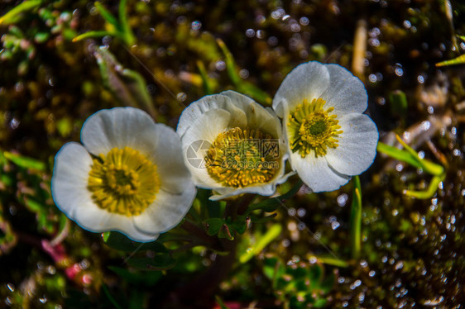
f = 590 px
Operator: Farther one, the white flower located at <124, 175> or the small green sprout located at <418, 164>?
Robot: small green sprout
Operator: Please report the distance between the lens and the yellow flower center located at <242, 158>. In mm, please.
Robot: 92
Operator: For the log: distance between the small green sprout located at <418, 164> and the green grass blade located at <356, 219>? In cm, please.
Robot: 1.6
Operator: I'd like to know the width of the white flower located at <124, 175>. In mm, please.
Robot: 21
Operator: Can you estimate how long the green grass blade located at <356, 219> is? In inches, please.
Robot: 0.6
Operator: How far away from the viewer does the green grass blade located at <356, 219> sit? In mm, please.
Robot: 112
